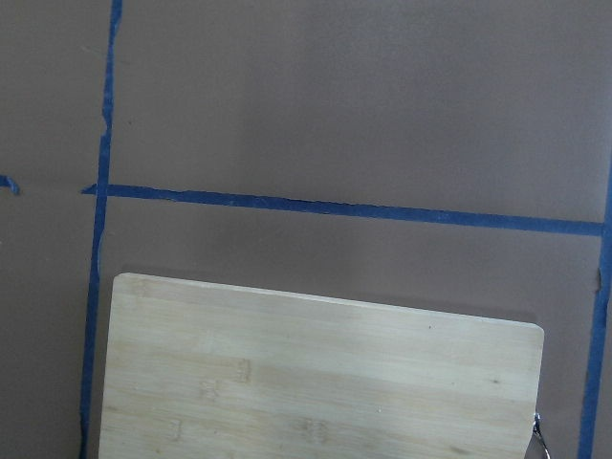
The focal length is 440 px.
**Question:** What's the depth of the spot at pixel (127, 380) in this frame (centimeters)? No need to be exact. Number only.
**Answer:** 36

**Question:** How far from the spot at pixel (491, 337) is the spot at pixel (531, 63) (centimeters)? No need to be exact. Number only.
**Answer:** 21

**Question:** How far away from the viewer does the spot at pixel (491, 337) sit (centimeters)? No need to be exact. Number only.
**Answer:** 33

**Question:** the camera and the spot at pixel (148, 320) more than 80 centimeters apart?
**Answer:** No.

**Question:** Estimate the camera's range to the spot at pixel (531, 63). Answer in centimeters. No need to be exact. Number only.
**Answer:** 34

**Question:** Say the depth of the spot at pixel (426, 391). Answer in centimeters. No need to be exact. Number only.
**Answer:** 33

